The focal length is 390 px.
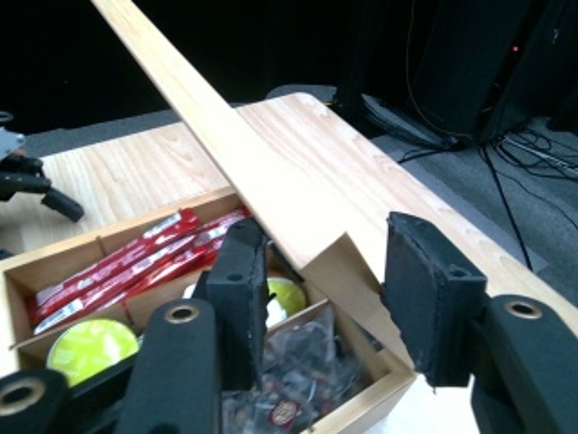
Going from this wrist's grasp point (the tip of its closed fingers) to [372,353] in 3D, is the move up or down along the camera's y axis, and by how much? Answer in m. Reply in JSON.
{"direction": "down", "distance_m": 0.089}

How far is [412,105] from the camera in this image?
1.67 m

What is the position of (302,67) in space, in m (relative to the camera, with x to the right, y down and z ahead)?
(0.060, -0.650, 1.710)

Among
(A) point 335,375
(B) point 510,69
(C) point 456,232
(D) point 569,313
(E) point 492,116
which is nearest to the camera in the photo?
(A) point 335,375

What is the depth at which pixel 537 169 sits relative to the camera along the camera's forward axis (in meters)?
1.66

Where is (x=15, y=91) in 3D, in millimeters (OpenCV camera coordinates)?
(-835, -384, 1200)

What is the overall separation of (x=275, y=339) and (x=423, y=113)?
1.60 meters

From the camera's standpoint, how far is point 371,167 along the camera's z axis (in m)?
0.54

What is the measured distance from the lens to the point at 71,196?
1.479ft

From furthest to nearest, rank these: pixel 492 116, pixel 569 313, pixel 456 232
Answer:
pixel 492 116
pixel 456 232
pixel 569 313

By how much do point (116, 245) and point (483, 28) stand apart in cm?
147.0

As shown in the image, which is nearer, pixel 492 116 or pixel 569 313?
pixel 569 313

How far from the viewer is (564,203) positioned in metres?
1.52

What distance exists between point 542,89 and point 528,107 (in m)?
0.09

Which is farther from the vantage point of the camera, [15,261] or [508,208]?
[508,208]

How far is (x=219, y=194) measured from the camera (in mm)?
367

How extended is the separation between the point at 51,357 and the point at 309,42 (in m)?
1.62

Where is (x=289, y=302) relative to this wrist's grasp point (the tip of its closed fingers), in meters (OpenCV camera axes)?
(-0.009, 0.063, 0.206)

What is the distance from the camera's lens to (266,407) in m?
0.25

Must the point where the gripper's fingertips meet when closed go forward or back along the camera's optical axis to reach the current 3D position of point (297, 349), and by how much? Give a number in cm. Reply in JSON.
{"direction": "forward", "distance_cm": 15.8}

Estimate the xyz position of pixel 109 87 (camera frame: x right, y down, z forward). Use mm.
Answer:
(-625, -450, 1369)

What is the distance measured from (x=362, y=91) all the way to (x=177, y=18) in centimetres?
75.8

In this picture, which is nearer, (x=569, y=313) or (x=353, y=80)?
(x=569, y=313)

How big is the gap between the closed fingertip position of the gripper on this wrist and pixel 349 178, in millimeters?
412

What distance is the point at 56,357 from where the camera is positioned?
249 millimetres

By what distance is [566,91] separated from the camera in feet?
5.95

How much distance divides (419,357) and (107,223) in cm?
41.4
